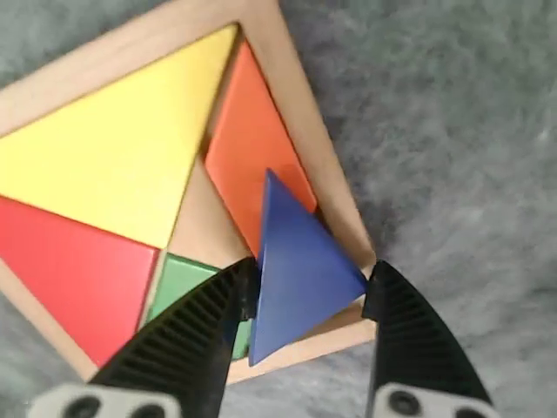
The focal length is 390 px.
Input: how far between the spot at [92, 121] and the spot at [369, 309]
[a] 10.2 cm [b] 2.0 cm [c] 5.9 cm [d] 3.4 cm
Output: a
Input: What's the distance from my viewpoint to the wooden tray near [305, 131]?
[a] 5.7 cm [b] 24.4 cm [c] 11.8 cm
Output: c
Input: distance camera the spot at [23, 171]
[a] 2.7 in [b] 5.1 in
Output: b
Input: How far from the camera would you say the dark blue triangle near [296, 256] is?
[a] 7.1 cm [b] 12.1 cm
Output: b
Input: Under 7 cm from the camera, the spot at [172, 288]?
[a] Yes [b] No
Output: b
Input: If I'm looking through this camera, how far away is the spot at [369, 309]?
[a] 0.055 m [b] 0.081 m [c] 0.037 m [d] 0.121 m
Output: d
